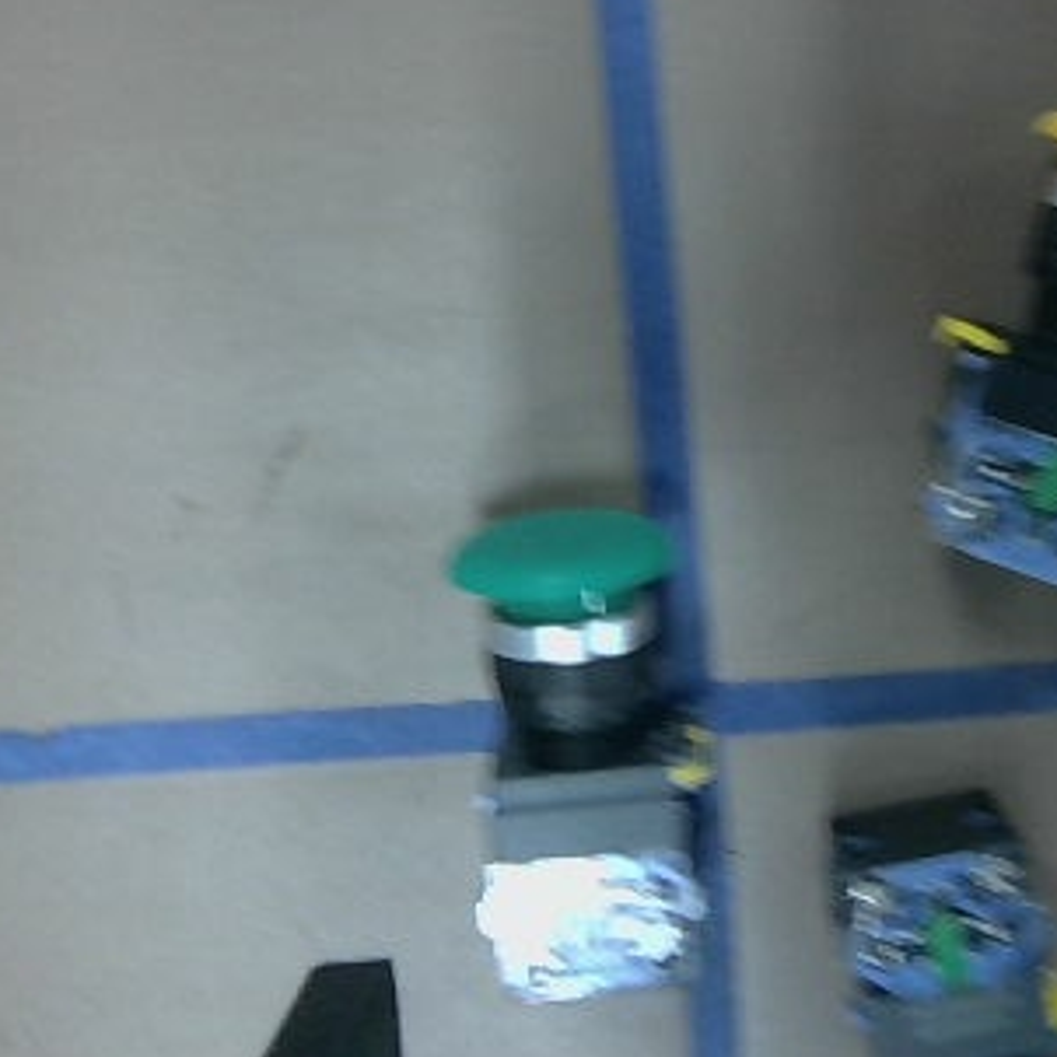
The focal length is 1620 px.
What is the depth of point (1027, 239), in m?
0.296
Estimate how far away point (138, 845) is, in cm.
30.0
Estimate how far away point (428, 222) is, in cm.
29.0
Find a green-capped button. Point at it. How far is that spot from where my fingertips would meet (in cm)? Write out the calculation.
Where the fingertips would meet: at (880, 990), depth ≈ 16.0 cm
Green-capped button: at (572, 561), depth ≈ 26.9 cm
Forward = object depth − fingertip depth = 26.9 − 16.0 = 10.9 cm
Right of the fingertips ≈ -4.3 cm
Down from the fingertips ≈ -3.2 cm
Distance = √(forward² + right² + down²) = √(10.9² + (-4.3)² + (-3.2)²) = 12.1 cm
